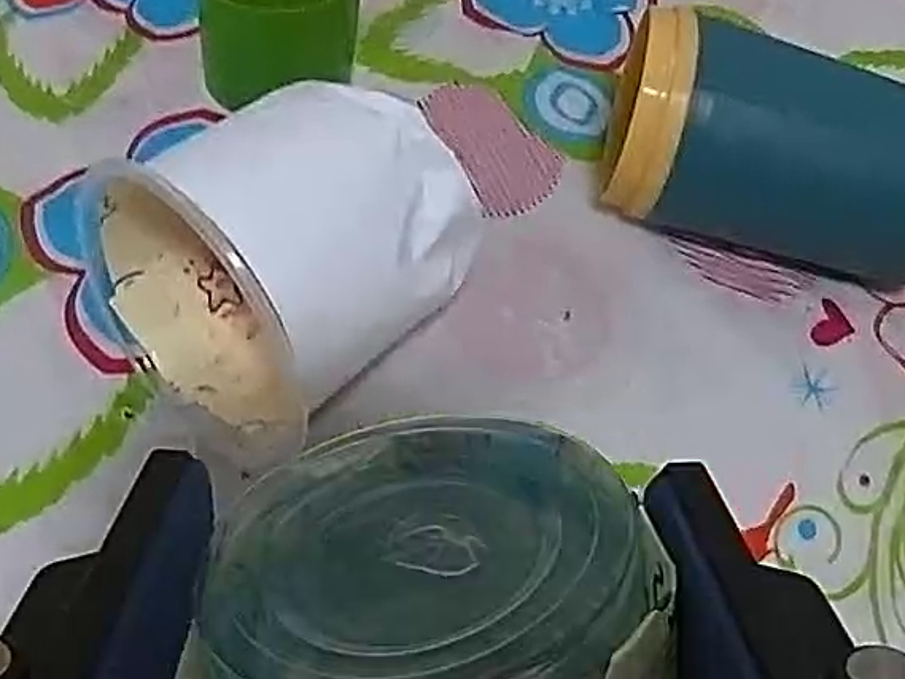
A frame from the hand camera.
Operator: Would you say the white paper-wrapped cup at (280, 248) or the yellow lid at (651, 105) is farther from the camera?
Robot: The yellow lid sits farther back.
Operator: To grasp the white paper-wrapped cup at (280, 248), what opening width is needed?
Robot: Best guess: 6.1 cm.
